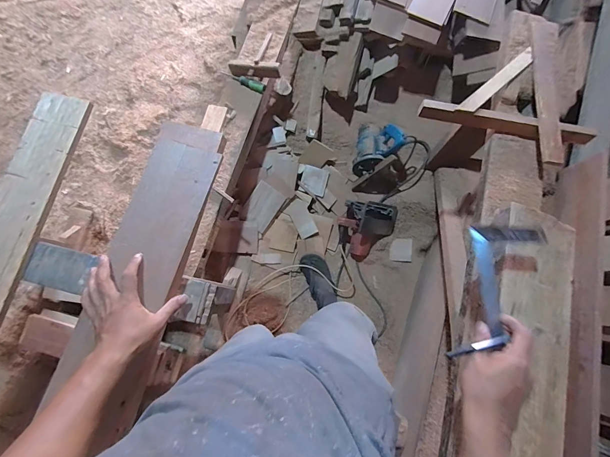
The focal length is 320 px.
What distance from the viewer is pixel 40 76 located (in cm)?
153.0

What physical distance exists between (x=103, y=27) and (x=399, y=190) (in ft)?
5.254

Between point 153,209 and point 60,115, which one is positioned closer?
point 153,209

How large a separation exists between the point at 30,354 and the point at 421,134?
181.2cm

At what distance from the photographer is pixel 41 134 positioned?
0.668 meters

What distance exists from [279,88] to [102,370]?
1.104m

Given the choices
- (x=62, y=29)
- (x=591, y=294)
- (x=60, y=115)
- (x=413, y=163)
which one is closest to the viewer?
(x=591, y=294)

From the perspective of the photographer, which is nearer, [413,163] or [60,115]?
[60,115]

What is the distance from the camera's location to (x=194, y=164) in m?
0.620

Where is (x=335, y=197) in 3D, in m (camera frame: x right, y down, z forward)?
(0.140, -0.137, 1.424)

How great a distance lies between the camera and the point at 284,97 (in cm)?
129.5

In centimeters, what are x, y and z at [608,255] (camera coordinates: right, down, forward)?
(83.1, 7.6, 85.5)

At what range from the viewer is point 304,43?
4.205 feet

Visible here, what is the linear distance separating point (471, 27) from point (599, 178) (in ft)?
2.411

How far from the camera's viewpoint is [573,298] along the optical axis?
58.5cm

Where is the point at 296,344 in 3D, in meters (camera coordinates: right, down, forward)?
(-0.013, 0.190, 0.520)

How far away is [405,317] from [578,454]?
812 mm

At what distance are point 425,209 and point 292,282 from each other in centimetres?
64.5

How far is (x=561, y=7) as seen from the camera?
44.21 inches

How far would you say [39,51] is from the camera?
1520mm

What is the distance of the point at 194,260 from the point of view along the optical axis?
1.054 metres

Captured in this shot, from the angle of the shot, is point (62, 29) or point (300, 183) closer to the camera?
point (300, 183)

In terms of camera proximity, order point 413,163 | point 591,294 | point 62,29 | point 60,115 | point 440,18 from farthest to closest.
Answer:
point 62,29
point 413,163
point 440,18
point 60,115
point 591,294
